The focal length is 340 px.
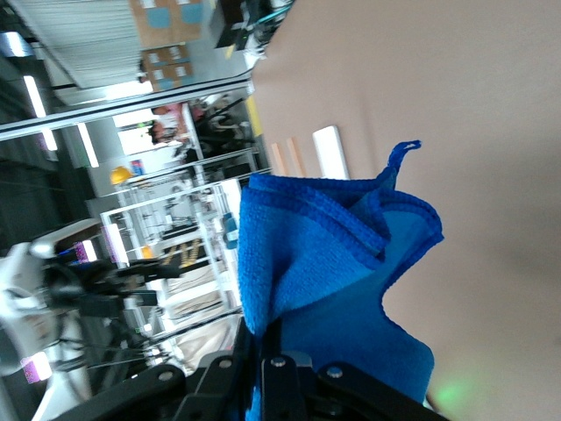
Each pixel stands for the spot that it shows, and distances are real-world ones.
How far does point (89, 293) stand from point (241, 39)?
3.156ft

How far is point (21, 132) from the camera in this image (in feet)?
3.473

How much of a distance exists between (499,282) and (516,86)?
0.899ft

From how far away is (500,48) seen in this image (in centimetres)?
39.3

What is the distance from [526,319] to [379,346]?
0.443 meters

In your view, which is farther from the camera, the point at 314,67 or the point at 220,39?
the point at 220,39

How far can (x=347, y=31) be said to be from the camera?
65.1cm

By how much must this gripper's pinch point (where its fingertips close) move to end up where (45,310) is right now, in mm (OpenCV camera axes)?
(-299, 69, 273)

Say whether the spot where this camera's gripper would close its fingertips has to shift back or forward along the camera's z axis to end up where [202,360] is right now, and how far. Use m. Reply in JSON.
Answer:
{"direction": "back", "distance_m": 0.039}

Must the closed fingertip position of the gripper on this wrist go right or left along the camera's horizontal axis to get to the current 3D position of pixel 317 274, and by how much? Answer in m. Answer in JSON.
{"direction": "right", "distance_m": 0.025}

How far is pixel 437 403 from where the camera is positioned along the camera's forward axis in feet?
2.427

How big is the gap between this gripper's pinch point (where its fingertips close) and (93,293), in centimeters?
37.6

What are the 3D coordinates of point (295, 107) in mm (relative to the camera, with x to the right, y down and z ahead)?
(38, -303, 983)

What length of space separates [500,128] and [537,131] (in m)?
0.046

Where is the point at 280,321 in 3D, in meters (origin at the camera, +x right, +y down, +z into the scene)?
(-0.001, 0.048, 0.147)

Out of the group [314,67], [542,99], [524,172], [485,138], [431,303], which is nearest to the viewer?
[542,99]

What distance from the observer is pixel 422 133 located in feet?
1.793

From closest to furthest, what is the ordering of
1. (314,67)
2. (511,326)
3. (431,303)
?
1. (511,326)
2. (431,303)
3. (314,67)

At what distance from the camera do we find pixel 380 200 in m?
0.151

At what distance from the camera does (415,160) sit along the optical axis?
0.582m

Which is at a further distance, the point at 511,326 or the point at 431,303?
the point at 431,303

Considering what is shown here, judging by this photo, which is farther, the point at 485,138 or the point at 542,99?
the point at 485,138

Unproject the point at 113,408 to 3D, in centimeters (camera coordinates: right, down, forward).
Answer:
(-4.7, 5.5, 9.4)

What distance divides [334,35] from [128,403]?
0.750m

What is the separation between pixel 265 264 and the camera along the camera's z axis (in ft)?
0.455

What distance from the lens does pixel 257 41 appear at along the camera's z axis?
3.347 feet

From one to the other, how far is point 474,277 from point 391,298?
0.284m
